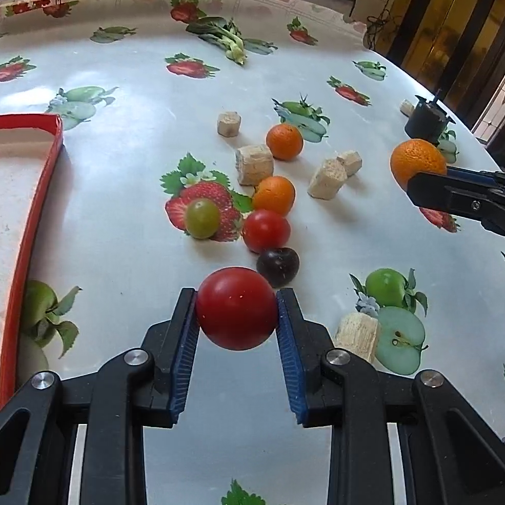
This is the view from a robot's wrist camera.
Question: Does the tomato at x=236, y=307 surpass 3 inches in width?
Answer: nope

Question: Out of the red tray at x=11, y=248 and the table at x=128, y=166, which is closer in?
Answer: red tray

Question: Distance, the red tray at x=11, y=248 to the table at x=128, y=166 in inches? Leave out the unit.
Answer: 4.7

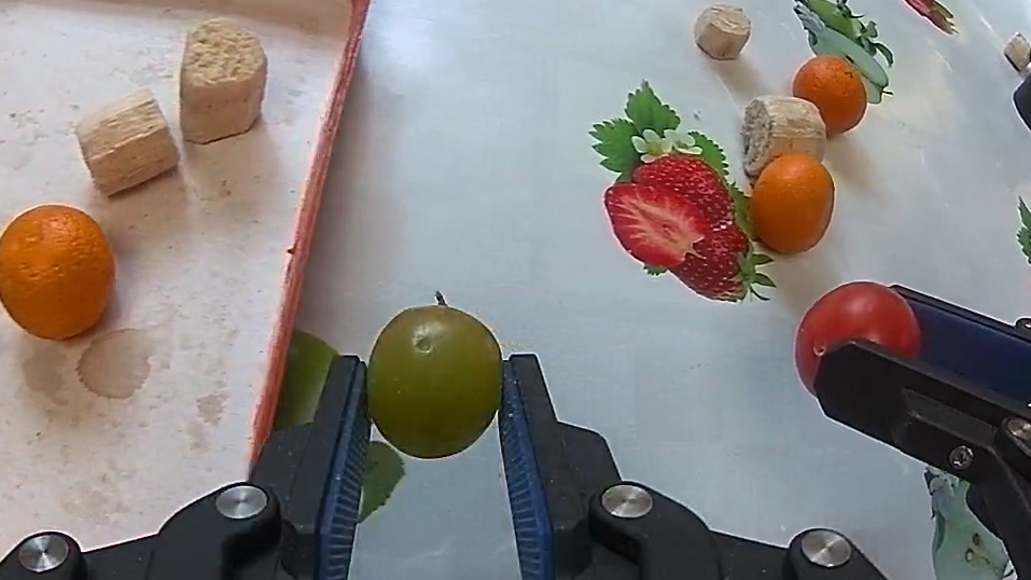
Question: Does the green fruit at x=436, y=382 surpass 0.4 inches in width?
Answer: yep

